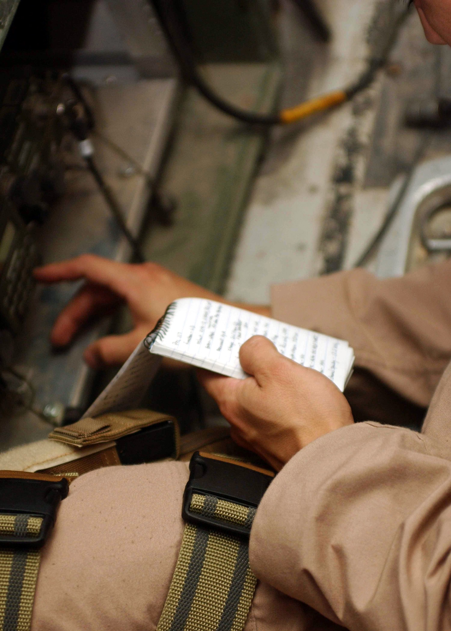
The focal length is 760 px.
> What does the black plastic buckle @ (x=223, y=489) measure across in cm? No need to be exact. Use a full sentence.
The span of the black plastic buckle @ (x=223, y=489) from edge to edge is 5 cm.
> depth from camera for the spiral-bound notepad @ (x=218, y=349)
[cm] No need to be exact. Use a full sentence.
From the lens, the spiral-bound notepad @ (x=218, y=349) is about 48 cm away.
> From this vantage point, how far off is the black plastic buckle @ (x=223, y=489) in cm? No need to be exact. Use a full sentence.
In camera coordinates, the black plastic buckle @ (x=223, y=489) has a depth of 43 cm.
